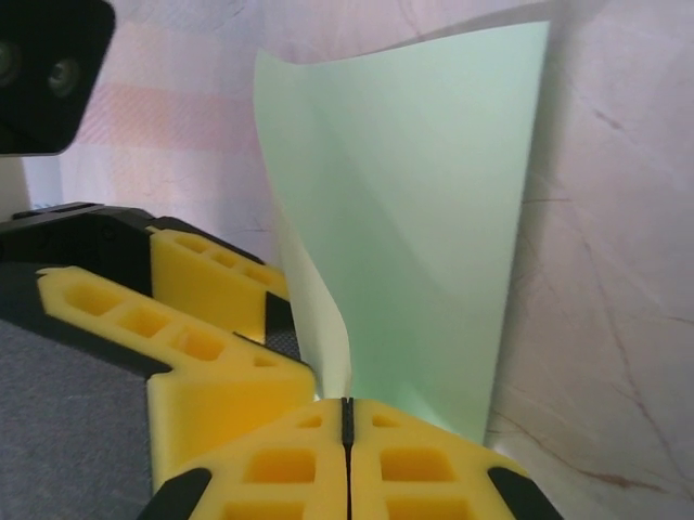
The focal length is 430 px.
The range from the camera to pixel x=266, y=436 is 7.3 cm.
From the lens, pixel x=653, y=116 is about 6.3 cm away.
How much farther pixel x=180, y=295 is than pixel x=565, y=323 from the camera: 5.6 cm.
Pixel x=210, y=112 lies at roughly 18.1 cm from the camera.
